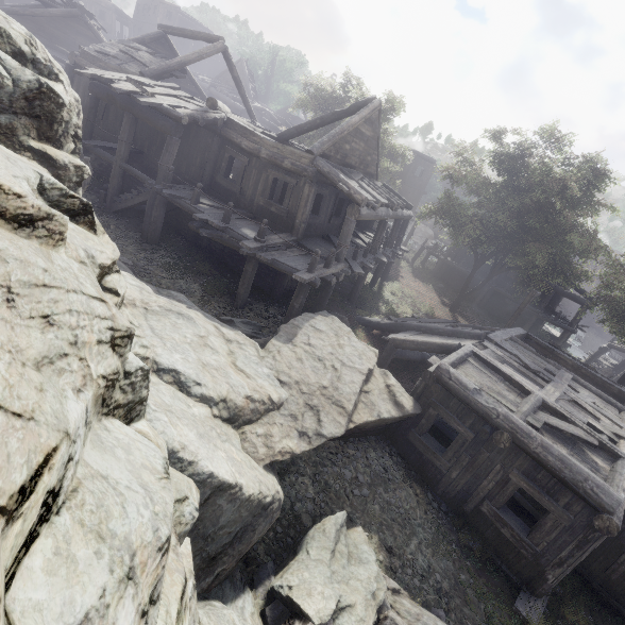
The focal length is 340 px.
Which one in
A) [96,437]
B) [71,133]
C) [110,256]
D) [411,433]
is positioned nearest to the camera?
[96,437]

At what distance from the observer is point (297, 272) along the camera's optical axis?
420 inches

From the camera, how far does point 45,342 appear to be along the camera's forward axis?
2.05m

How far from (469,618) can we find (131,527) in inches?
318

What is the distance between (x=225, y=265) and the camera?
14.9 m

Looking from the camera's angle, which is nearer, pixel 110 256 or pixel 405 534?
pixel 110 256

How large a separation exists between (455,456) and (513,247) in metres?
17.2

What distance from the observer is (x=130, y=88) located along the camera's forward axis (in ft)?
39.6

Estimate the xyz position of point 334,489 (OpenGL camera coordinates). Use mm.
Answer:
(513, -4080, -7890)

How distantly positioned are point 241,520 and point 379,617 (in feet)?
9.61

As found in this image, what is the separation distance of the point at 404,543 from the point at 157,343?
22.1 feet

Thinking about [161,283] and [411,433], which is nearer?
[411,433]

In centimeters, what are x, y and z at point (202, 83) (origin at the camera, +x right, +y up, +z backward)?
(-1184, 2476, -3676)

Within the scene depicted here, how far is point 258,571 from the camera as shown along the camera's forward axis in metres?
5.73

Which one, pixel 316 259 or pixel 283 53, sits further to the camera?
pixel 283 53

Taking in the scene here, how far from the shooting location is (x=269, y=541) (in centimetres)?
629

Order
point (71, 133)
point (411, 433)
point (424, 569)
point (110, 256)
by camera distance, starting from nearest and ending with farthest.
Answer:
point (110, 256), point (71, 133), point (424, 569), point (411, 433)

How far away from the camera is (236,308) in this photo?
12.5 meters

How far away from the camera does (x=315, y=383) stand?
7.86m

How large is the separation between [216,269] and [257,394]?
29.5 ft

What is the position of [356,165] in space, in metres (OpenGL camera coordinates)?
(2.16, 7.17, -16.40)

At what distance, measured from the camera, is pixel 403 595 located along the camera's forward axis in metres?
6.41

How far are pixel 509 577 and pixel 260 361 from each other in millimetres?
7651
